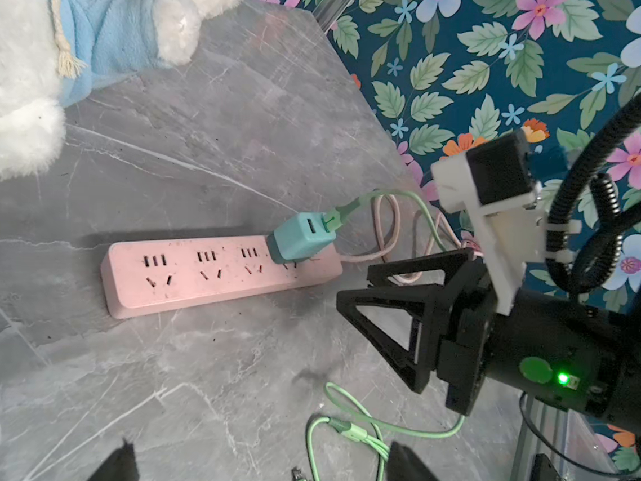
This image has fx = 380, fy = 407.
Suppose the image is mirrored across its horizontal midline. Is the pink power strip near (215, 274) then right or left of centre? left
If arms enter from the left and right edges of the photo and the nearer arm always does the grasp, should the left arm take the pink power strip near (215, 274)? yes
